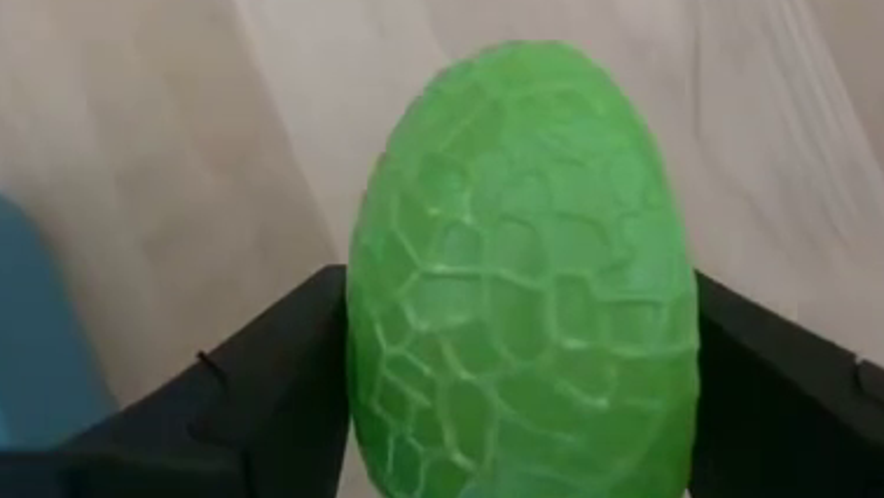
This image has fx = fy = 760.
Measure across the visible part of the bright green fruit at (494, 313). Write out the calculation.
Real size ≈ 3.7 cm
Endpoints: (349, 313), (695, 313)
Size in the image = 695 - 349 = 346 px
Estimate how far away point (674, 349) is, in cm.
7.4
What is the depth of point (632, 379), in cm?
7.2
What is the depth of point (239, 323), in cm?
19.9
